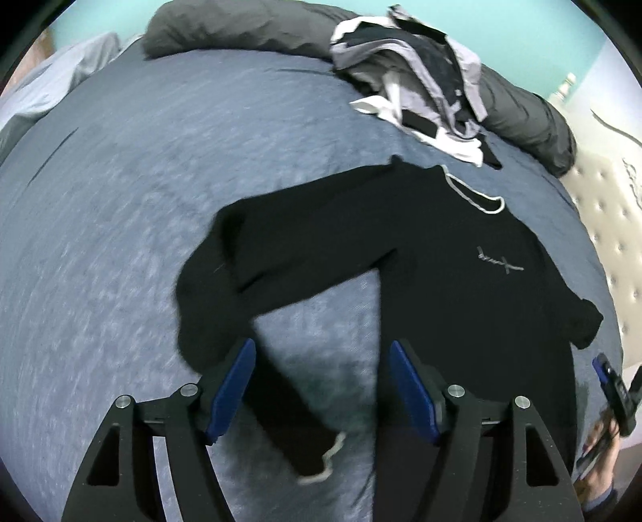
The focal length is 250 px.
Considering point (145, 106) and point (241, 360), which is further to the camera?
point (145, 106)

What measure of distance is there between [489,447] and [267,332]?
11.00 inches

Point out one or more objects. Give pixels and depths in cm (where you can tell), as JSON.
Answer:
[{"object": "black long-sleeved sweater", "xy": [441, 281], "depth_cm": 26.3}, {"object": "blue bedspread", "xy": [120, 200], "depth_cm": 21.3}, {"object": "dark grey rolled duvet", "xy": [240, 28]}, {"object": "pale tufted headboard", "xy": [610, 224]}]

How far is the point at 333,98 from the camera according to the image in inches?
16.48

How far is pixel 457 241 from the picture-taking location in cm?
30.3

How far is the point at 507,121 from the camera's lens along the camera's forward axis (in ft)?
1.92

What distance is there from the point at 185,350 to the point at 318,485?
0.17m

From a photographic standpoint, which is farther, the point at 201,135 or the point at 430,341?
the point at 201,135

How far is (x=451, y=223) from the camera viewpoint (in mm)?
315

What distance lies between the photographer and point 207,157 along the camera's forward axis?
0.890 feet

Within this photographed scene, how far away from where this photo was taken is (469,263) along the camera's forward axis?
294 millimetres

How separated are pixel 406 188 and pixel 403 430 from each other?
0.952 ft

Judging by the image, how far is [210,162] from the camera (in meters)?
0.27

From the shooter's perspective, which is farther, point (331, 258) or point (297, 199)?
point (297, 199)

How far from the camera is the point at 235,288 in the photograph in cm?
20.1

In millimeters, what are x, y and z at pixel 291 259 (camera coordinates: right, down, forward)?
(-25, -13, 212)

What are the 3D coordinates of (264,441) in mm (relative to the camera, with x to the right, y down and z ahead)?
(-48, 140, 170)

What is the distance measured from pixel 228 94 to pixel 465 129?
0.55 m
